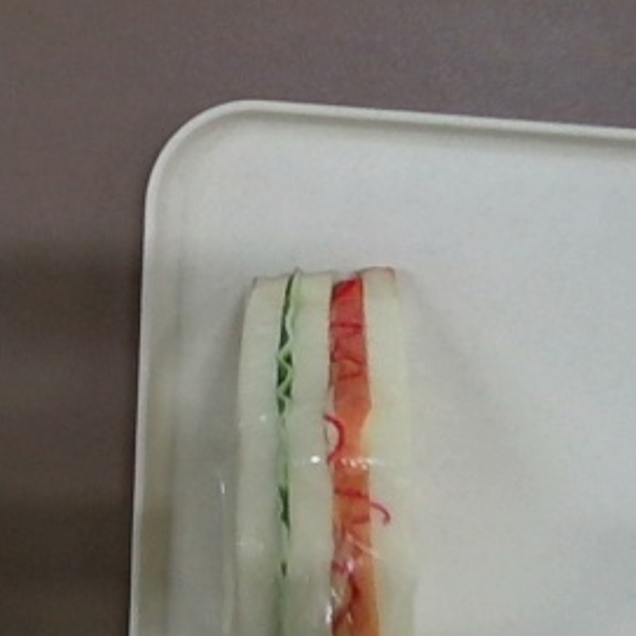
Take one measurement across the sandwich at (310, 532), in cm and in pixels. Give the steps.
True size ≈ 4.9 cm
Edge pixels: (234, 530), (412, 535)
Apparent size = √((412 − 234)² + (535 − 530)²) = 178 px
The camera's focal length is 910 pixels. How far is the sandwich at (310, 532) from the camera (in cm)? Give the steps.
Depth = focal length × true size ÷ apparent size = 910 × 4.9 ÷ 178 = 25.1 cm
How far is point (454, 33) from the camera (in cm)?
28.7
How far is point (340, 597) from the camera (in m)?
0.24
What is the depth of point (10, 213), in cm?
30.6
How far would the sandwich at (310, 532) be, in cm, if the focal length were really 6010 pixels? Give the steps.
Depth = focal length × true size ÷ apparent size = 6010 × 4.9 ÷ 178 = 165.4 cm
